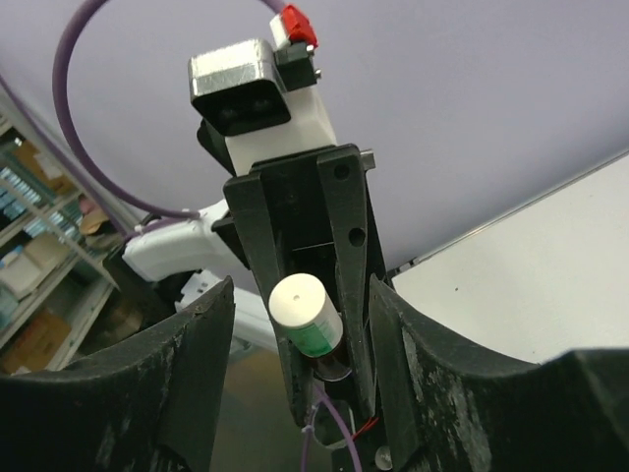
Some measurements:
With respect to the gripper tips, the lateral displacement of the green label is 0.1 inches right.
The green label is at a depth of 6.0 inches.
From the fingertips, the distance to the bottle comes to 0.3 inches.
